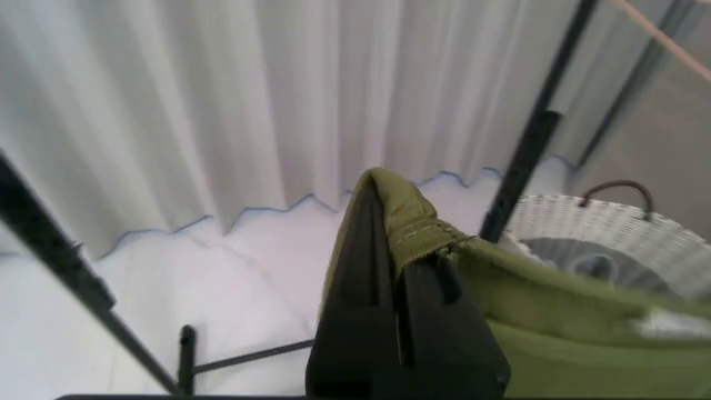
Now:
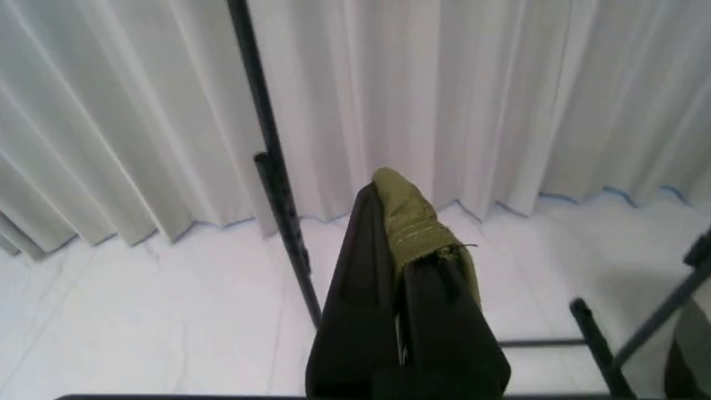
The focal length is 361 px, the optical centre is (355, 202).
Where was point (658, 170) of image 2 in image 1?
[478, 154]
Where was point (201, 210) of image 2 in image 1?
[0, 238]
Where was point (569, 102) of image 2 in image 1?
[398, 96]
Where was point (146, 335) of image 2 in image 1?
out of view
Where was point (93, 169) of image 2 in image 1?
out of view
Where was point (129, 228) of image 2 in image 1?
out of view
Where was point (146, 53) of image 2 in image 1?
out of view
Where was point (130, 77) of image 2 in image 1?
out of view
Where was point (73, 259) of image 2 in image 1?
out of view
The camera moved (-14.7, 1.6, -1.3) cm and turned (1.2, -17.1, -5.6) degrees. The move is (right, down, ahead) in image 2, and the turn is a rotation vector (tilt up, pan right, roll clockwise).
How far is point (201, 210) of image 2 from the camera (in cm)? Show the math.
Match in image 1: (0, 238)
Lens distortion: too large to triangulate
Depth by eye ≈ 142.6 cm
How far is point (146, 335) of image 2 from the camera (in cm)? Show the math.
Match in image 1: out of view, so can't triangulate
Depth by eye ≈ 113.6 cm
